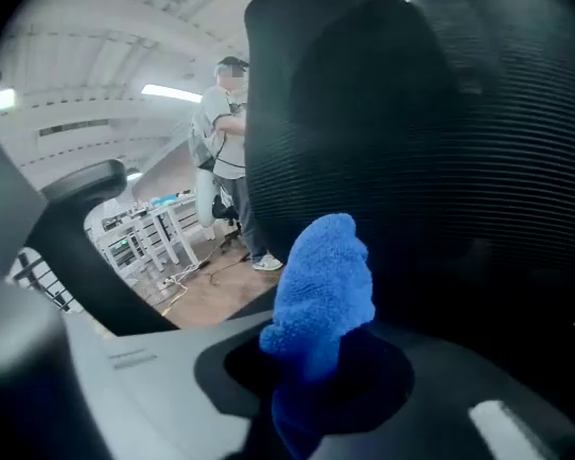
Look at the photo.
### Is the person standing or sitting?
Standing

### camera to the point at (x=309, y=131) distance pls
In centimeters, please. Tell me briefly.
10.8 cm or so.

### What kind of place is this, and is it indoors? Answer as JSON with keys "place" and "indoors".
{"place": "workshop or lab", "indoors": true}

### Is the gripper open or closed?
The gripper looks closed on a blue, fuzzy piece of fabric.

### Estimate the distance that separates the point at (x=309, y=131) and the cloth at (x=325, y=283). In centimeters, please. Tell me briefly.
Just about 10.5 cm.

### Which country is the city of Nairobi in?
Nairobi is in Kenya.

